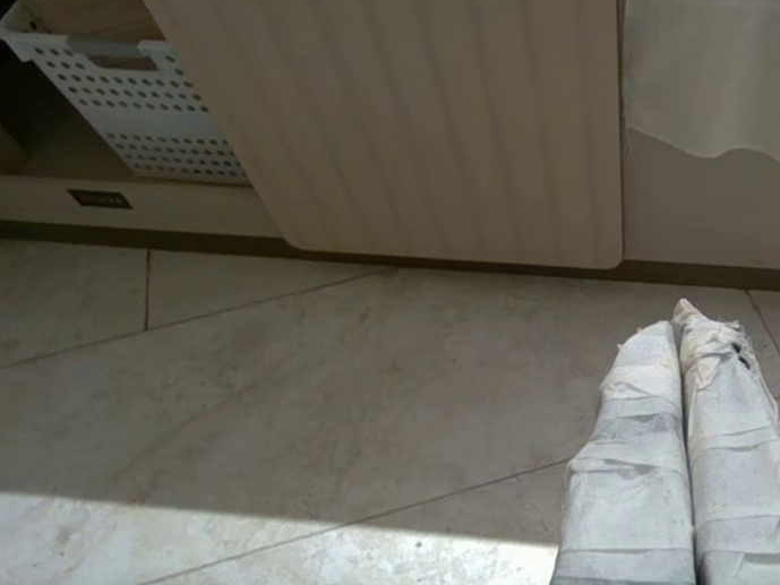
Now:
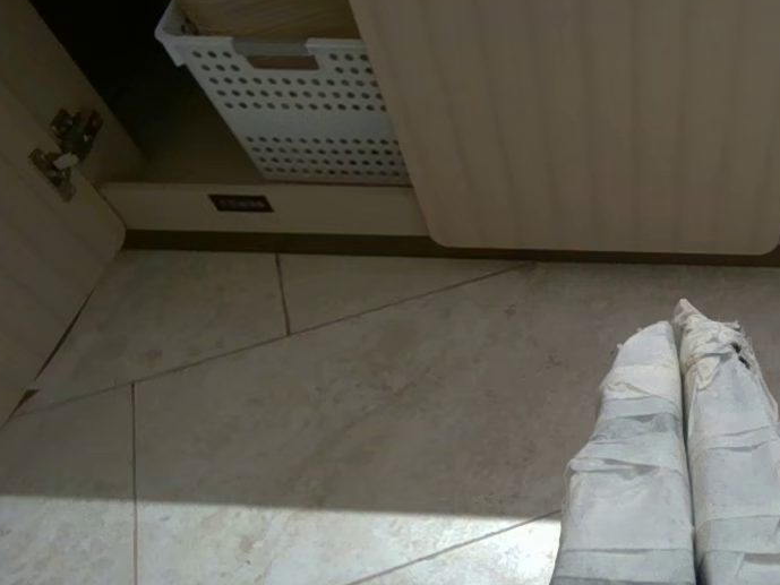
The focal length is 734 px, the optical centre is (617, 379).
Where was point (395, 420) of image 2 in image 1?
[231, 419]
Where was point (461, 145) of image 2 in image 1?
[289, 150]
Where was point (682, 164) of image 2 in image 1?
[507, 177]
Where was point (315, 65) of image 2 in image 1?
[153, 66]
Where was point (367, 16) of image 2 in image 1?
[167, 21]
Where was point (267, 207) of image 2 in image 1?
[126, 204]
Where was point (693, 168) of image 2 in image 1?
[519, 180]
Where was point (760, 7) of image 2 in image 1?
[541, 23]
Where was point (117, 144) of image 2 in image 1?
out of view
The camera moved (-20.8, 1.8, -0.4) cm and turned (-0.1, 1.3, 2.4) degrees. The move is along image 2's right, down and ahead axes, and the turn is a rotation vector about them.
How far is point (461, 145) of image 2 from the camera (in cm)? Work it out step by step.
In image 1: (289, 150)
Lens distortion: small
Without the rotation = (289, 150) rotated by (0.1, -1.3, -2.4) degrees = (259, 161)
Shift in x = 259 − 461 = -202 px
Pixels from centre = 259 − 617 = -358 px
Depth = (focal length × move right − pixels from centre × move ahead) ÷ shift = (734 × (-20.8) − (-358) × (-0.4)) ÷ (-202) = (-15267.2 − 143.2) ÷ (-202) = -15410.4 ÷ (-202) = 76.3 cm
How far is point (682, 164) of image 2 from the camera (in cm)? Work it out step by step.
In image 1: (507, 177)
Lens distortion: small
Without the rotation = (507, 177) rotated by (0.1, -1.3, -2.4) degrees = (481, 180)
Shift in x = 481 − 682 = -201 px
Pixels from centre = 481 − 617 = -136 px
Depth = (focal length × move right − pixels from centre × move ahead) ÷ shift = (734 × (-20.8) − (-136) × (-0.4)) ÷ (-201) = (-15267.2 − 54.4) ÷ (-201) = -15321.6 ÷ (-201) = 76.2 cm
